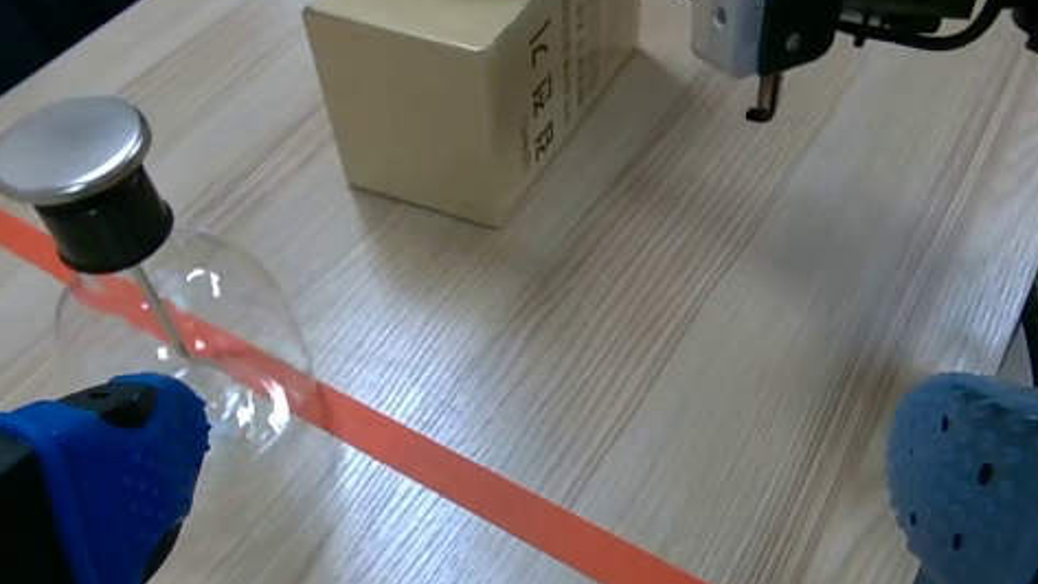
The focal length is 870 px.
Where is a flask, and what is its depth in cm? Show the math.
Position in the image: (163, 297)
Edge pixels: (9, 131), (263, 451)
Apparent span = √((263 − 9)² + (451 − 131)²) = 409 px
Actual span ≈ 15.1 cm
Distance from the camera = focal length × actual span / apparent span = 870 × 15.1 / 409 = 32.1 cm
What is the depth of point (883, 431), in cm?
35.0
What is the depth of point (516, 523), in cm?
34.2
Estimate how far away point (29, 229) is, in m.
0.475
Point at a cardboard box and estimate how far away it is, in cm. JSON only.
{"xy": [466, 55], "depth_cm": 36.4}
